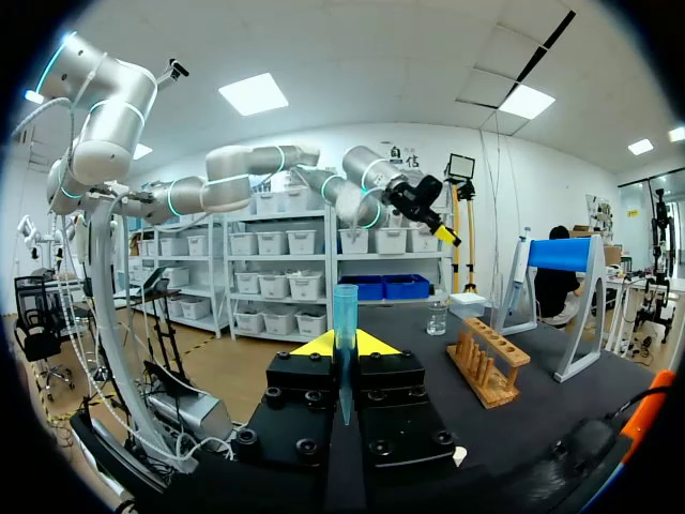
| the surface at (297, 288) distance from lens | 2.05 m |
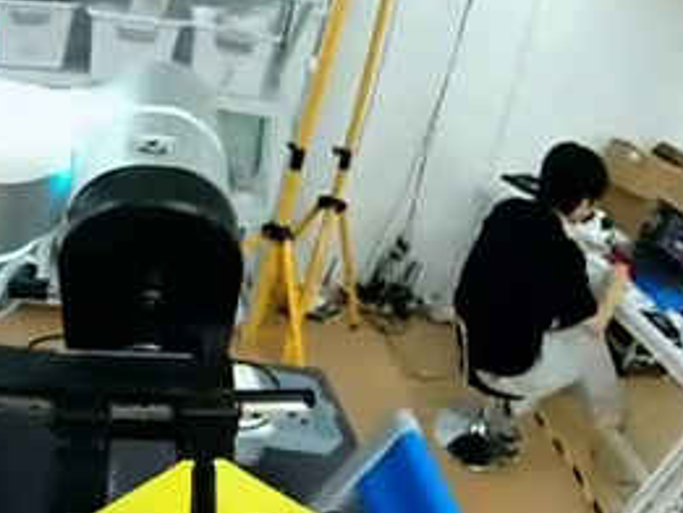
| the surface at (255, 43) distance from lens | 1.67 m |
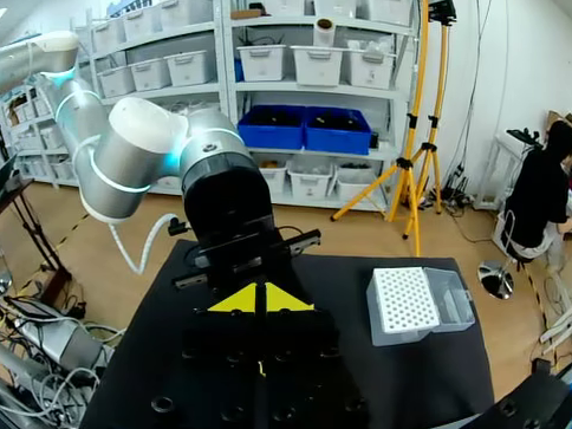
| the surface at (101, 34) distance from lens | 1.13 m |
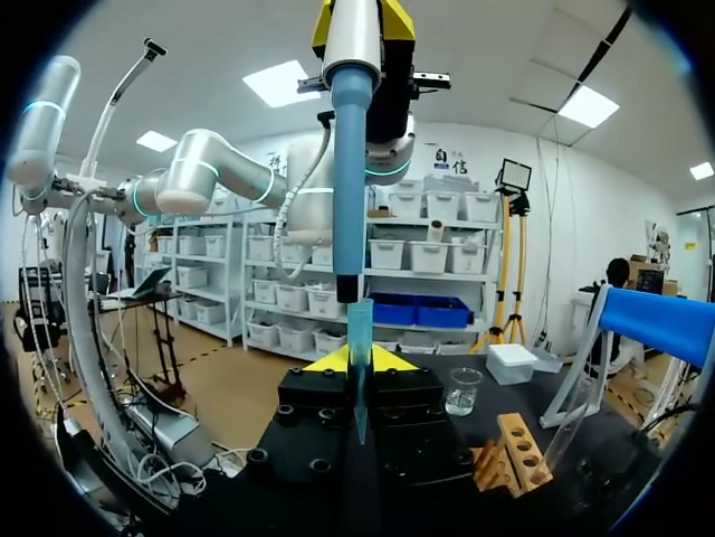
| the surface at (474, 119) distance from lens | 2.04 m |
